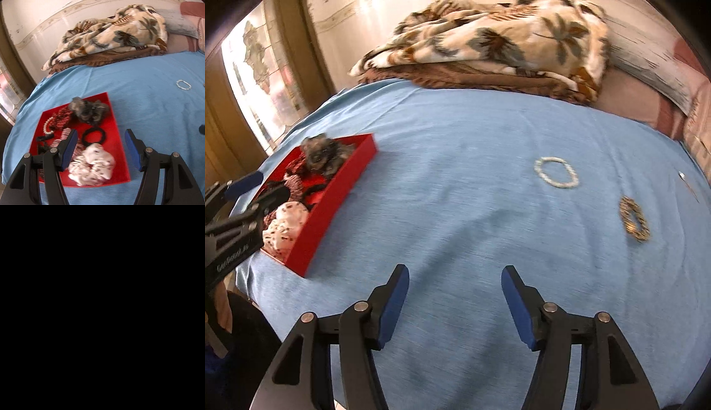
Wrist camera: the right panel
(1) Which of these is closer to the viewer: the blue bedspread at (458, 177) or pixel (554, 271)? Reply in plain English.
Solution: Comparing the blue bedspread at (458, 177) with pixel (554, 271), the nearer to the camera is pixel (554, 271).
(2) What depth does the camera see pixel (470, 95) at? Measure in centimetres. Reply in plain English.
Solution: Measured from the camera, pixel (470, 95) is 41.7 centimetres away.
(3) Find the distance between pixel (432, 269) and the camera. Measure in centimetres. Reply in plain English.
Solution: In camera coordinates, pixel (432, 269) has a depth of 16.7 centimetres.
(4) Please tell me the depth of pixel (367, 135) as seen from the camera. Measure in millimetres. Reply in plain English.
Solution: Pixel (367, 135) sits 275 millimetres from the camera.
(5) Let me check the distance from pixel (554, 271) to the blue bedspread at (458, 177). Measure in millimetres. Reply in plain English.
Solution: A string stretched from pixel (554, 271) to the blue bedspread at (458, 177) would measure 155 millimetres.
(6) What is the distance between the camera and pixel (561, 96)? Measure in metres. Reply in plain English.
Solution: The z-distance from the camera to pixel (561, 96) is 0.391 metres.
